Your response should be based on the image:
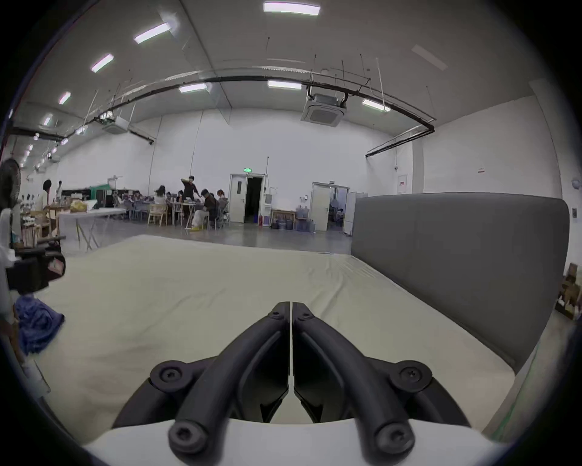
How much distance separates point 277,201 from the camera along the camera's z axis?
7210 mm

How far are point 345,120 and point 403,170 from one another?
3.659 metres

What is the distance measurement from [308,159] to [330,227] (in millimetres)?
3411

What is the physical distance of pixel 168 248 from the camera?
100.9cm

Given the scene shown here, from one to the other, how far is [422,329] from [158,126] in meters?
10.555

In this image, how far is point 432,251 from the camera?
594 millimetres

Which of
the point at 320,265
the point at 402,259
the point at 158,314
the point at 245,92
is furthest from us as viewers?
the point at 245,92

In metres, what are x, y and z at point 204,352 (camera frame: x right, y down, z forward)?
(-0.199, 0.274, 0.302)

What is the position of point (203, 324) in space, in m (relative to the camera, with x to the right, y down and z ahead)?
(-0.246, 0.255, 0.404)

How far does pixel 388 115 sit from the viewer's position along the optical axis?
536.2 cm

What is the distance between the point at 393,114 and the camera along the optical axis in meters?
5.174

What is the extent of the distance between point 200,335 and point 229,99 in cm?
815.0

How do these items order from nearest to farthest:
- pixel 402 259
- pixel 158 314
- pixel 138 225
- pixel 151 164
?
pixel 158 314, pixel 402 259, pixel 138 225, pixel 151 164

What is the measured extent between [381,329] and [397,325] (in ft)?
0.241

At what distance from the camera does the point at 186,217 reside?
493.6 centimetres

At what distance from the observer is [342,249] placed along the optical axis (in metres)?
4.400

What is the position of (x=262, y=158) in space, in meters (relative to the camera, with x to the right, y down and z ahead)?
(-1.197, -3.163, 6.836)

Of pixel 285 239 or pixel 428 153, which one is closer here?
pixel 285 239

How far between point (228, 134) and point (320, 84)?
16.699 ft

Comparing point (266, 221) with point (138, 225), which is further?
point (266, 221)

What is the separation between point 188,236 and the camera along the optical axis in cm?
359.5

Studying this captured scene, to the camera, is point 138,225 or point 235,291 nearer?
point 235,291

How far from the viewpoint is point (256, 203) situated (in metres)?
7.489
